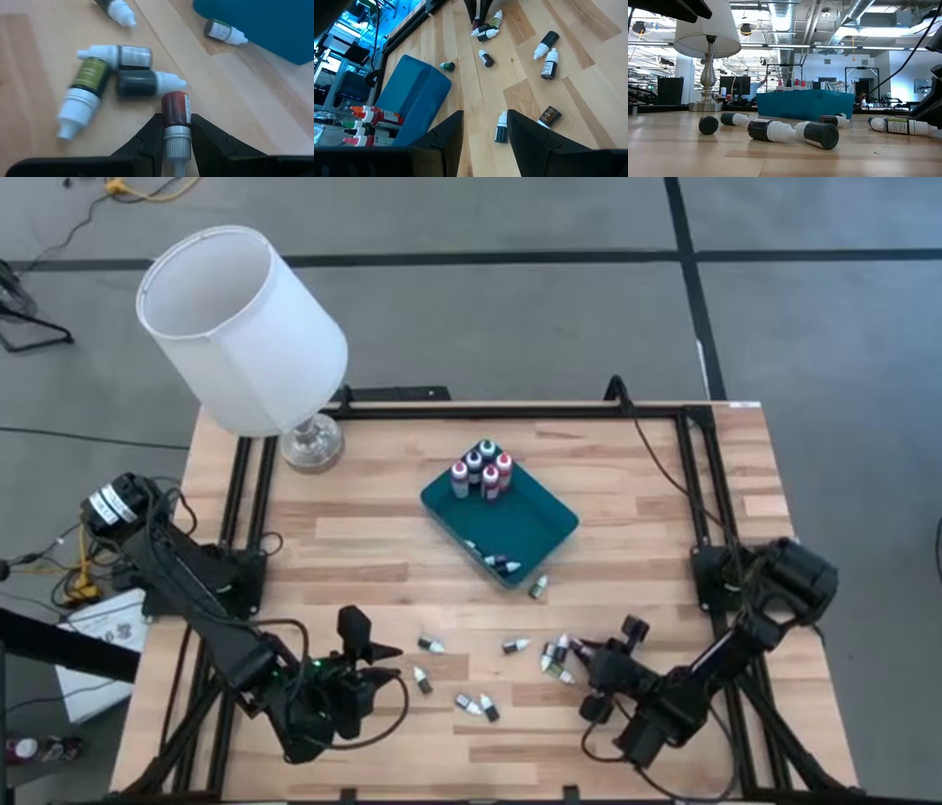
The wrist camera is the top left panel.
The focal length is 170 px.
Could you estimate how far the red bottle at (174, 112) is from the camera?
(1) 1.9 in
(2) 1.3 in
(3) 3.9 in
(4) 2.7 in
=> (3)
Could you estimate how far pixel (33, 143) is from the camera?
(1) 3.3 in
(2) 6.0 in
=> (1)
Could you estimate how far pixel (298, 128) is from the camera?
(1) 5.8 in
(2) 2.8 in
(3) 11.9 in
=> (1)
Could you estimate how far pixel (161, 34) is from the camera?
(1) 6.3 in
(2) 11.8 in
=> (1)
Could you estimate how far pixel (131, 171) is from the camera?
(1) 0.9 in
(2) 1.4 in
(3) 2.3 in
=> (2)
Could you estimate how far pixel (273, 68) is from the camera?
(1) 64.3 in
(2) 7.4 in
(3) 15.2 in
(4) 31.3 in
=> (2)
